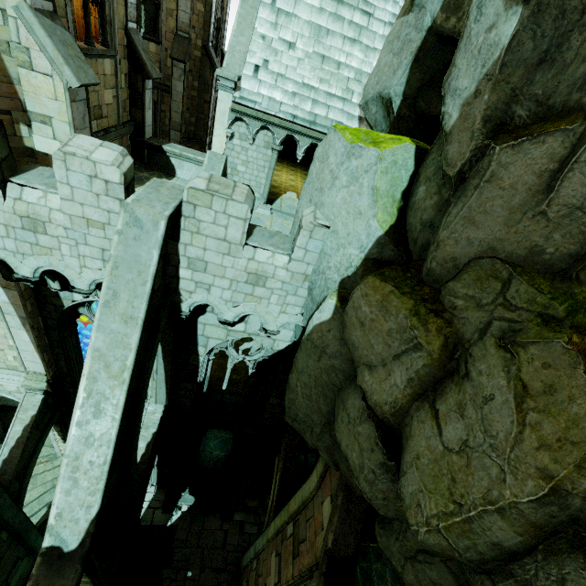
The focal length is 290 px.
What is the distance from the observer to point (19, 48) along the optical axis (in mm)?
5977

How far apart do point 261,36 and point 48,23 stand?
7053mm

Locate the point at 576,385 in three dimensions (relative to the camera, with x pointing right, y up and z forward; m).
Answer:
(2.74, -0.90, 2.84)

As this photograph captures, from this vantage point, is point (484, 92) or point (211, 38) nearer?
point (484, 92)

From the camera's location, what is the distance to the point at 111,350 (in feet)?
18.7

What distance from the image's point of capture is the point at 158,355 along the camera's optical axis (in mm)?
9859

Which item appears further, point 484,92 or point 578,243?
point 484,92

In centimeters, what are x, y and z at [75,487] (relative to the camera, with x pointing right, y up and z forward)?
(-428, -383, 577)

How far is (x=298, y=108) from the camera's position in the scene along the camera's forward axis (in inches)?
416

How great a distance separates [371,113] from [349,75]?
16.3 feet

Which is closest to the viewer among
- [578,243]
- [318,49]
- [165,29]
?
[578,243]

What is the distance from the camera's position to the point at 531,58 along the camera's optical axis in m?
3.53

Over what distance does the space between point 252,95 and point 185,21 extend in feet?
35.4

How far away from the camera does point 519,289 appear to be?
12.3 ft

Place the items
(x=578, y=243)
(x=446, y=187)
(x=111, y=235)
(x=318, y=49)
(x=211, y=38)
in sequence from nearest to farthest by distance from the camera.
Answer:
(x=578, y=243) < (x=446, y=187) < (x=111, y=235) < (x=318, y=49) < (x=211, y=38)

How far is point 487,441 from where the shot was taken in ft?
10.7

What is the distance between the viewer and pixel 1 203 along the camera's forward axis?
5895 mm

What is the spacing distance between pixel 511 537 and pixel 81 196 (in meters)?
8.21

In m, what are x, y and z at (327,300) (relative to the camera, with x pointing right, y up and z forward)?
(0.71, -0.16, 6.04)

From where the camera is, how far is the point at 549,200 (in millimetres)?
3512

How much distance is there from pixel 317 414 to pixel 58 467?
1589 centimetres

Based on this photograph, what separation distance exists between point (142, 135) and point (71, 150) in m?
6.42

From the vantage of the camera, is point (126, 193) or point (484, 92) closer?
point (484, 92)
